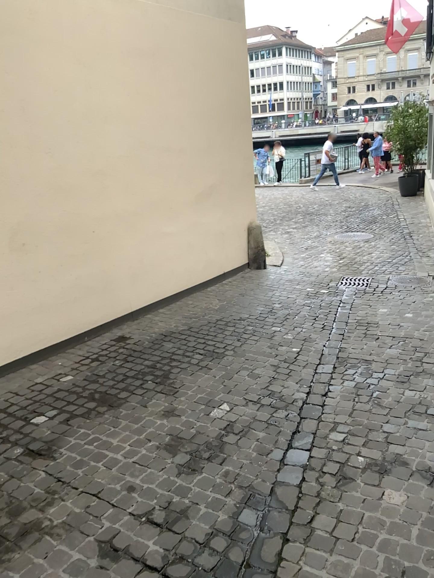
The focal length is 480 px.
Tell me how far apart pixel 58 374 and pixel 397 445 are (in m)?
2.50

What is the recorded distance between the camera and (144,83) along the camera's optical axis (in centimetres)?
485

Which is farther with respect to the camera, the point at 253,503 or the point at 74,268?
the point at 74,268

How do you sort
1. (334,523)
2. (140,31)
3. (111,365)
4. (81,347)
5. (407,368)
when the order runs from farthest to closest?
(140,31) → (81,347) → (111,365) → (407,368) → (334,523)

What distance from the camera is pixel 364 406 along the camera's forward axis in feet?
10.3

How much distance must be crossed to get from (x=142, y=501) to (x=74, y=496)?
13.7 inches

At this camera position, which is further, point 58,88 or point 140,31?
point 140,31

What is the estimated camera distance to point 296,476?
2.49 metres

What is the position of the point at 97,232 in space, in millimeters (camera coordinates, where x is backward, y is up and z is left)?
(-4582, 474, 1123)

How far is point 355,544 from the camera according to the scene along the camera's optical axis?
2020 mm

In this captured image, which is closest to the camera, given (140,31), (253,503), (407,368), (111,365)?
(253,503)

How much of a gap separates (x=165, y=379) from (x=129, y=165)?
226cm

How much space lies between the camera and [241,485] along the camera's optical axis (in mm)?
2438

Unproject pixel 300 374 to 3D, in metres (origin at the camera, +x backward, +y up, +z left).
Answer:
(-3.68, -0.70, -0.64)

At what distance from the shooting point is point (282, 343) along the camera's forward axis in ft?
14.1

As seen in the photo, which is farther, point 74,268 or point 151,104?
point 151,104

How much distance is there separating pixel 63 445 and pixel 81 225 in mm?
2177

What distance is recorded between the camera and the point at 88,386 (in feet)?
11.8

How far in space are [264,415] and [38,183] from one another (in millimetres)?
2573

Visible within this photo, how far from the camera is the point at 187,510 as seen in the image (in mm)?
2271

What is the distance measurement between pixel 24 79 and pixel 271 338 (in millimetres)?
2955

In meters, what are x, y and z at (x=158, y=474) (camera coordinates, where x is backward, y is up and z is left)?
(-2.54, -1.00, 0.30)

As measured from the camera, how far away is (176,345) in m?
4.34
